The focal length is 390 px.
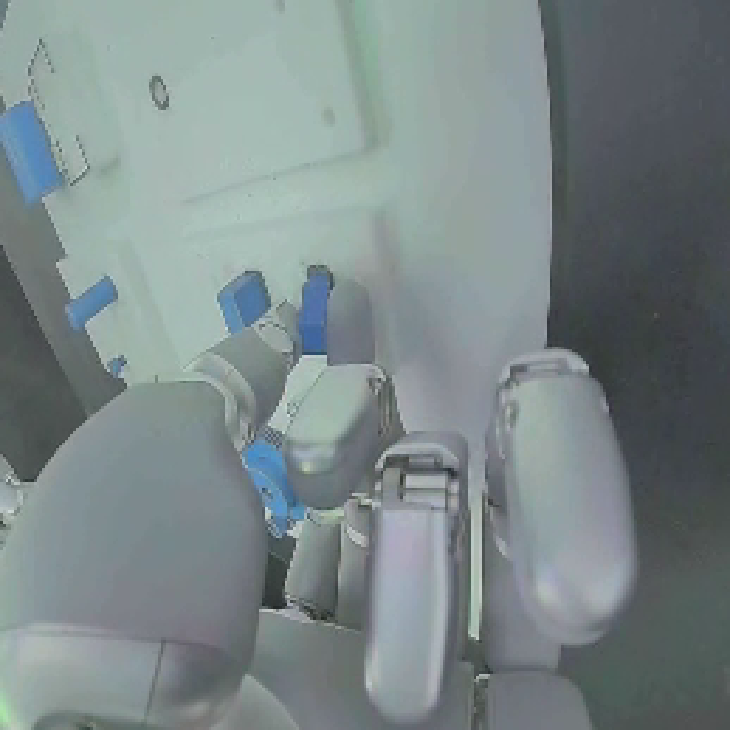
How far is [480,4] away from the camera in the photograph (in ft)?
0.265

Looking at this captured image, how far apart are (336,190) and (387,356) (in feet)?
0.175

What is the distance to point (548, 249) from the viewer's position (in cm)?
10.5

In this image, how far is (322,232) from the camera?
13.2 centimetres

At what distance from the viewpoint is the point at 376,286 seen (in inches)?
5.23

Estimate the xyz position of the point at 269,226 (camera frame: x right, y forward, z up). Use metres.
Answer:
(-0.036, 0.144, 0.044)

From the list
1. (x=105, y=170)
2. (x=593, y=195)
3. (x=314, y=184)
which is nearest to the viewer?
(x=593, y=195)

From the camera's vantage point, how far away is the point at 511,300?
117 mm

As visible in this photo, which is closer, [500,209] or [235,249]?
[500,209]

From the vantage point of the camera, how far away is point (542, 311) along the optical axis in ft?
0.373

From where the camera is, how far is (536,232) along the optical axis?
0.104 m

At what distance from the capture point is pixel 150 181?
0.544ft

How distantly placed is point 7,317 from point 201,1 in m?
1.139

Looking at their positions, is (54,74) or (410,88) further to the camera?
(54,74)

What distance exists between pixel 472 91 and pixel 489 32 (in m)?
0.014

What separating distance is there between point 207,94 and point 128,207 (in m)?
0.106

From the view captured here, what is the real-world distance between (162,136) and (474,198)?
0.435ft

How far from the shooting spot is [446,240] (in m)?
0.118

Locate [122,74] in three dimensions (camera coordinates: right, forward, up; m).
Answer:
(-0.107, 0.138, 0.114)

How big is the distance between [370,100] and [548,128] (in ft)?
0.164

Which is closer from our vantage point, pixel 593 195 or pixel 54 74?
pixel 593 195

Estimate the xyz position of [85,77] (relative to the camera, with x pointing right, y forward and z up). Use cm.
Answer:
(-13.7, 14.4, 12.6)

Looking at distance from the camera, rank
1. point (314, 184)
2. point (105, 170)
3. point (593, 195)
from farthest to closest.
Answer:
point (105, 170), point (314, 184), point (593, 195)
